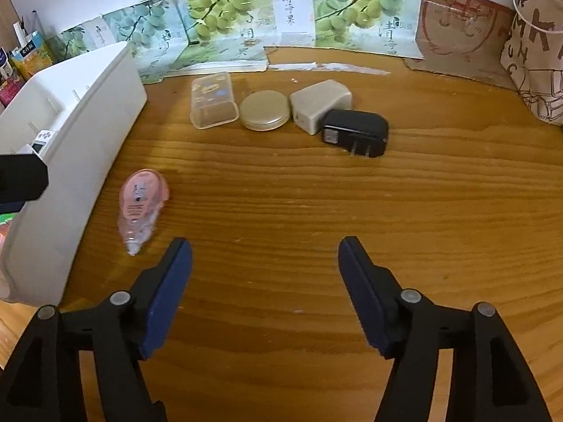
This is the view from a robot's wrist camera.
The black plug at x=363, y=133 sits 22 centimetres from the camera.
